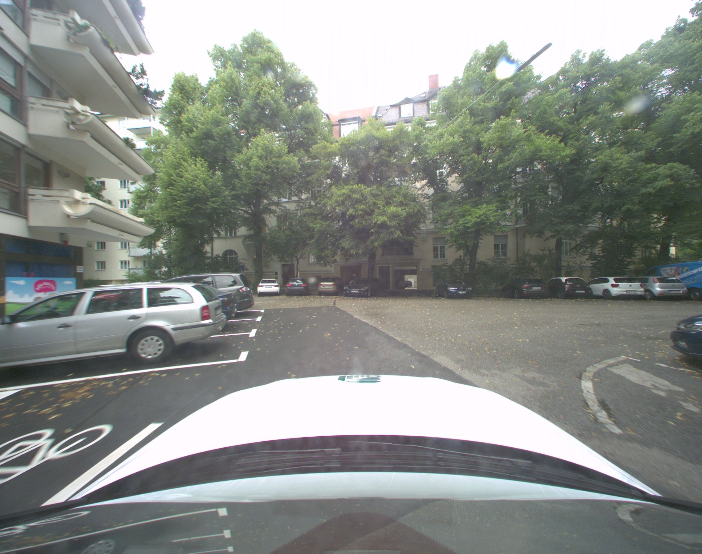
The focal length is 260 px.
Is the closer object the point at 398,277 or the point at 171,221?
the point at 171,221

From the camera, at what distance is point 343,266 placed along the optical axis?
30553 mm

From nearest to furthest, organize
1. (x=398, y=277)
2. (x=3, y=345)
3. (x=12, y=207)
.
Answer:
(x=3, y=345) < (x=12, y=207) < (x=398, y=277)

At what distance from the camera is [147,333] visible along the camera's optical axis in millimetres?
4759

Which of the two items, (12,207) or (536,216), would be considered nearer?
(12,207)

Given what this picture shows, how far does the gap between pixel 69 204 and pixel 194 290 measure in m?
6.91

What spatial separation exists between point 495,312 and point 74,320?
1174 cm

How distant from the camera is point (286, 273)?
107 feet

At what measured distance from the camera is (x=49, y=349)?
439 cm

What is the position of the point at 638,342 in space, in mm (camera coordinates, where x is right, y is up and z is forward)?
(6191, -1454, 5757)

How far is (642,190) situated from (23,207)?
27.1m

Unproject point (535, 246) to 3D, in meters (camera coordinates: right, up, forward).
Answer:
(17.51, 2.84, 25.69)

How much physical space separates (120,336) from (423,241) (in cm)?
2696

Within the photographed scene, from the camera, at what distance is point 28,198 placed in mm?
8023

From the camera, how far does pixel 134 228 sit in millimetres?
10731

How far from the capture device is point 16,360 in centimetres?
422

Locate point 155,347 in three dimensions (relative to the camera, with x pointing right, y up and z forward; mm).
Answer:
(-3642, -1288, 4778)

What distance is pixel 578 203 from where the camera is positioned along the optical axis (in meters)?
17.1

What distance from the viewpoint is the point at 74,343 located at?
4455mm

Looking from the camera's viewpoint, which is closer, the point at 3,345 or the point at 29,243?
the point at 3,345

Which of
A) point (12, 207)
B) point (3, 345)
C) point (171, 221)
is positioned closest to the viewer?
point (3, 345)

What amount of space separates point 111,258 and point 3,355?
139 feet

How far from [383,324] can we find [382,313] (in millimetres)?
2117
